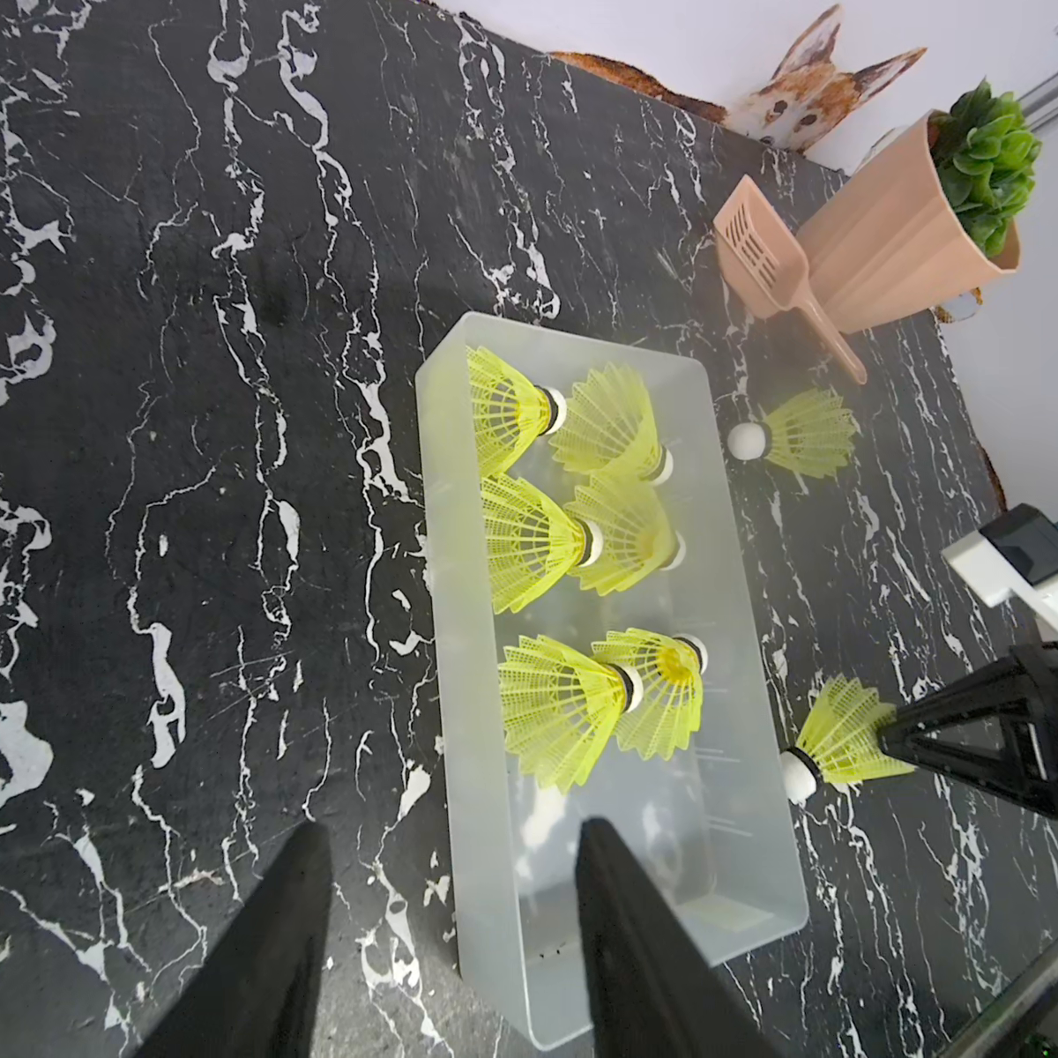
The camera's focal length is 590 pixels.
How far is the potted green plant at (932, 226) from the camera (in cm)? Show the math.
True size ≈ 12.3 cm
Edge pixels: (886, 147), (968, 288)
Apparent size = sqrt((968 - 886)^2 + (288 - 147)^2) = 163 px
Distance from the camera = focal length * true size / apparent size = 590 * 12.3 / 163 = 44.5 cm
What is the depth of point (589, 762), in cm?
26.6
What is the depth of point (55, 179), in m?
0.265
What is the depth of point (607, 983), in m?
0.079
